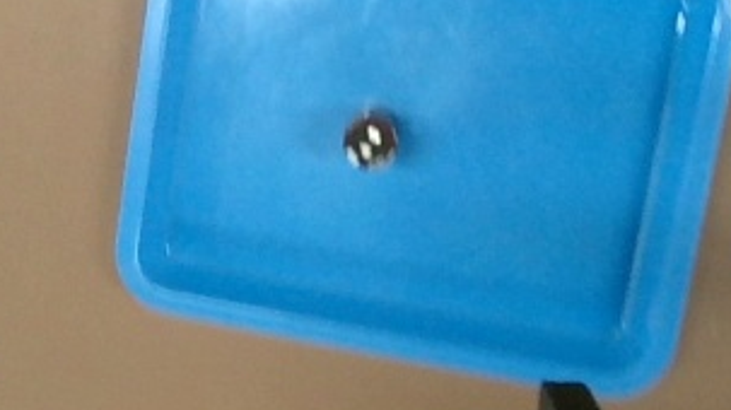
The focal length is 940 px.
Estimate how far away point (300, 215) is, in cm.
57.9
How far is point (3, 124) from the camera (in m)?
0.595
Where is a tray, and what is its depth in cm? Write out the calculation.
Position in the image: (177, 242)
Edges: (139, 77), (711, 182)
Apparent size = √((711 − 139)² + (182 − 77)²) = 582 px
Actual size ≈ 33.5 cm
Distance = focal length × actual size ÷ apparent size = 940 × 33.5 ÷ 582 = 54.1 cm
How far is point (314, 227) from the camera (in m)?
0.579
